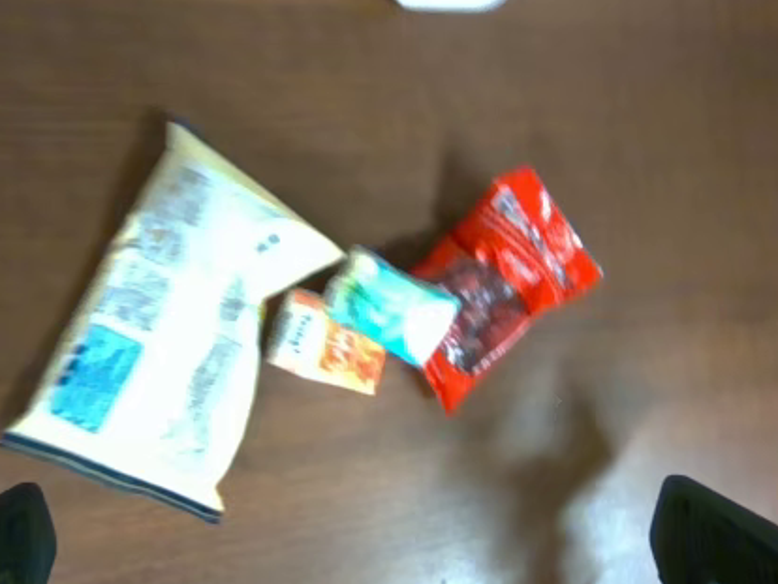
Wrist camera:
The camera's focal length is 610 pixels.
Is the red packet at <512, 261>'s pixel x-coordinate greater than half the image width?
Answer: Yes.
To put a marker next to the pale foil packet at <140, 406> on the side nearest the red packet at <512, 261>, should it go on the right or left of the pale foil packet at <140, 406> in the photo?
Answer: Right.
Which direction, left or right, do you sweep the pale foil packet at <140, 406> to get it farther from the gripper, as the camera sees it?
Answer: Left.
